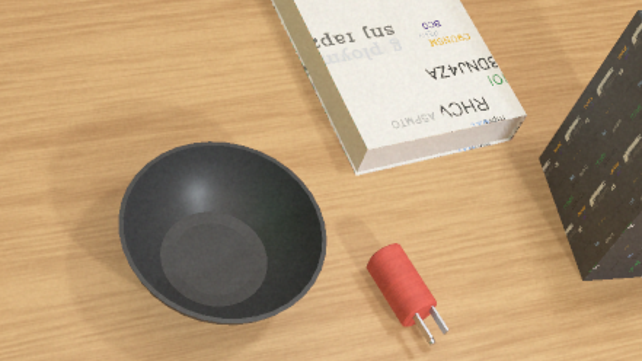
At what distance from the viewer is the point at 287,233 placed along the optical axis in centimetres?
80.1

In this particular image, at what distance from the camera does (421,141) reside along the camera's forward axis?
861mm

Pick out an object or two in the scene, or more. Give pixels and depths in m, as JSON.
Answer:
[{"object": "plug", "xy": [403, 288], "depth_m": 0.787}]

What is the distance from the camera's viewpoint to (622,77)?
0.796 m

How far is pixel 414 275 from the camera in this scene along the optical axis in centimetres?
79.3

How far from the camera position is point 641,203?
782 mm

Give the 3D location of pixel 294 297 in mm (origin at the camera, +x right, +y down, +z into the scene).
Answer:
(-16, 71, 747)

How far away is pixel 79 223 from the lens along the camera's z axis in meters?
0.788

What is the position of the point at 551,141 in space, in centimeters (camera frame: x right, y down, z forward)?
(16.5, -2.8, 88.9)

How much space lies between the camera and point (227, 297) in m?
0.779

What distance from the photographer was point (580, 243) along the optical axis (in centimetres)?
85.7
